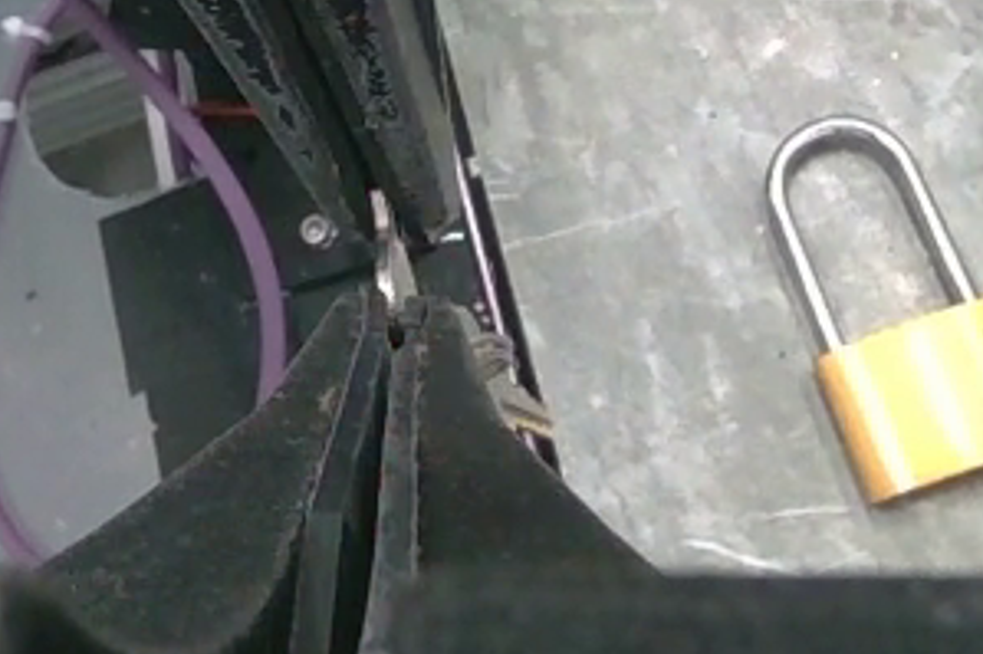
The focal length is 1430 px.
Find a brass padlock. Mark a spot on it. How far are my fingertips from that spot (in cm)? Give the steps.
Where the fingertips would meet: pixel (394, 327), depth ≈ 14.9 cm
Brass padlock: pixel (932, 399), depth ≈ 40.0 cm
Ahead = object depth - fingertip depth = 40.0 - 14.9 = 25.1 cm
Right of the fingertips ≈ 14.1 cm
Down from the fingertips ≈ 5.2 cm
Total distance = √(ahead² + right² + down²) = √(25.1² + 14.1² + 5.2²) = 29.3 cm
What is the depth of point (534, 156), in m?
0.475
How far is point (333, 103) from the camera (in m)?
0.146
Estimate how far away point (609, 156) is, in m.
0.468
